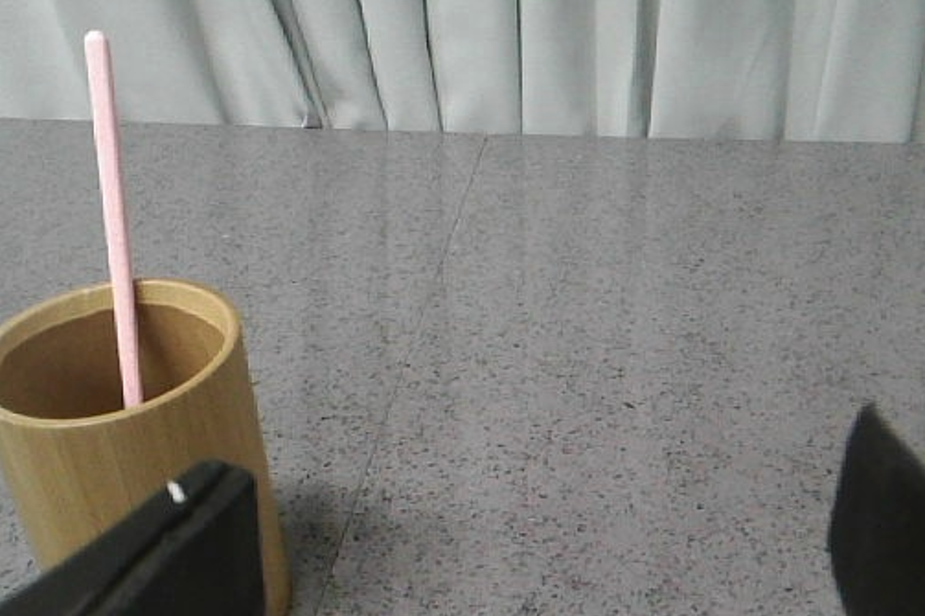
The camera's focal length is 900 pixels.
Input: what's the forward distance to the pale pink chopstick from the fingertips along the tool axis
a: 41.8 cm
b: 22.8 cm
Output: b
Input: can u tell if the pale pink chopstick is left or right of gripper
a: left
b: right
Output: a
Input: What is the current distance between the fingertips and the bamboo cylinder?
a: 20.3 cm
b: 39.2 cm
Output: a
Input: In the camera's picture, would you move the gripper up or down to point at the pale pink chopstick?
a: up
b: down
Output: a
